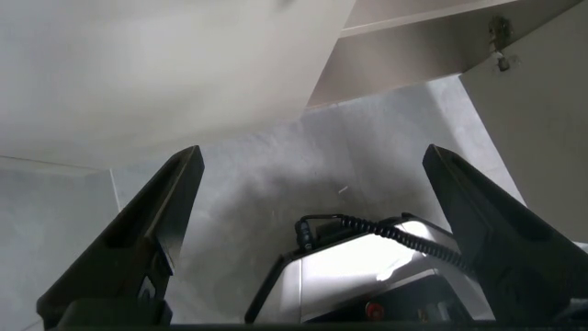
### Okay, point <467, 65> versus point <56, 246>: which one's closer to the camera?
point <56, 246>

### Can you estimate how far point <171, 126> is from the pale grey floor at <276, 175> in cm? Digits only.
32.9

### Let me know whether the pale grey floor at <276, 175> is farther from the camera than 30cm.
Yep

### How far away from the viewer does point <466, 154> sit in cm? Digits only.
78.7

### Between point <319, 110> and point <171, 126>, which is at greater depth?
point <319, 110>

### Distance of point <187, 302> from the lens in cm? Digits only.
69.3

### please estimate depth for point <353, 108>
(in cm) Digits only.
76.7

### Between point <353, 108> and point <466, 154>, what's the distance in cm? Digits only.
32.6

